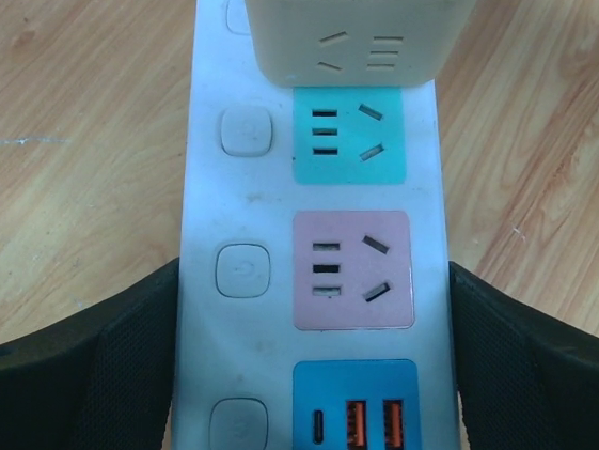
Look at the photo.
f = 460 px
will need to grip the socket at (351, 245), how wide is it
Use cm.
Something like 3.2 cm.

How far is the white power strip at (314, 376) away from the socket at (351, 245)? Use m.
Just about 0.036 m.

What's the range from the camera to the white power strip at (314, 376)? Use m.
Maybe 0.120 m.

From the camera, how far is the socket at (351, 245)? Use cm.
12.9 cm or so.

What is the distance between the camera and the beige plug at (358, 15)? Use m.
Maybe 0.106 m.

